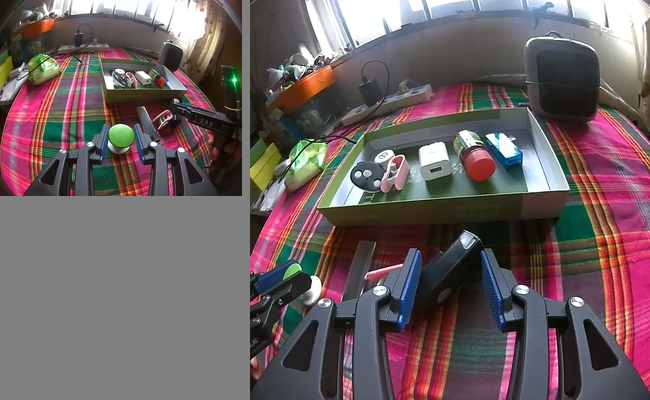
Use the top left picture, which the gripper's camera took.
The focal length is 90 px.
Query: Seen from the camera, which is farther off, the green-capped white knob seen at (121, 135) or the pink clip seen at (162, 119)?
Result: The pink clip.
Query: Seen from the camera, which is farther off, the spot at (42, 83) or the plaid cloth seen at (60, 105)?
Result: The spot at (42, 83).
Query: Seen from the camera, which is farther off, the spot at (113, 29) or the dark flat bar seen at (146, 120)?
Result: The spot at (113, 29).
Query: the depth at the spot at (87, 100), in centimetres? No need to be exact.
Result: It's about 18 cm away.
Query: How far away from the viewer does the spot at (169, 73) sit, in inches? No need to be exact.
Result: The depth is 12 in.
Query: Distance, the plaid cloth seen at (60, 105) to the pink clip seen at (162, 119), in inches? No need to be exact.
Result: The distance is about 8 in.
